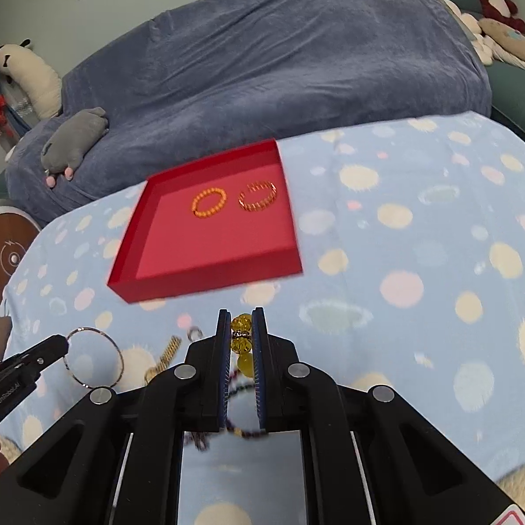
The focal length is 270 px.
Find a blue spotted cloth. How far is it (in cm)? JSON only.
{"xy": [444, 284], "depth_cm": 22.7}
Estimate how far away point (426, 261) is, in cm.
25.1
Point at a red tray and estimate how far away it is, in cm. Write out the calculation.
Pixel: (173, 252)
Edge pixels: (124, 236), (290, 206)
Size in pixels = √((290 - 124)² + (236 - 206)²) = 169 px
True size ≈ 24.8 cm
Distance from the camera = focal length × true size / size in pixels = 270 × 24.8 / 169 = 39.6 cm
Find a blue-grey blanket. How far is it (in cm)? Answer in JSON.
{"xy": [317, 50], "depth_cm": 90.8}
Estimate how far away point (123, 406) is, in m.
0.06
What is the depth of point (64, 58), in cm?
117.2
